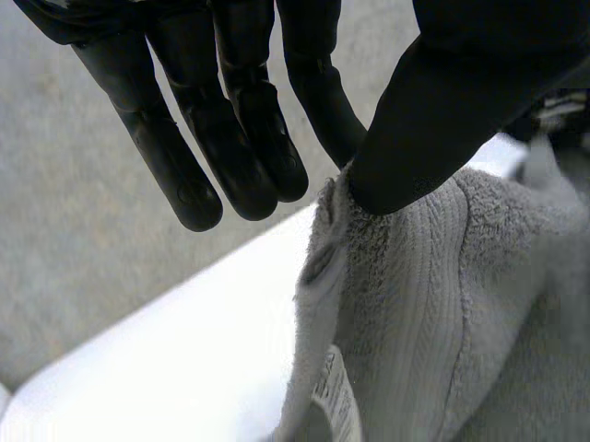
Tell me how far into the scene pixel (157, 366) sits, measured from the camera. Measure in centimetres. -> 50.4 cm
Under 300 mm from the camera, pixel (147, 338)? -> nope
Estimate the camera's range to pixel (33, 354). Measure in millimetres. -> 614 mm
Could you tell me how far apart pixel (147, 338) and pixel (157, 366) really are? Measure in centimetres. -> 8.9 cm
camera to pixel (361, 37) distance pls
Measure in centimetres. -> 78.6 cm
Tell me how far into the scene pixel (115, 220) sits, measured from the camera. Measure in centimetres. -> 63.7 cm
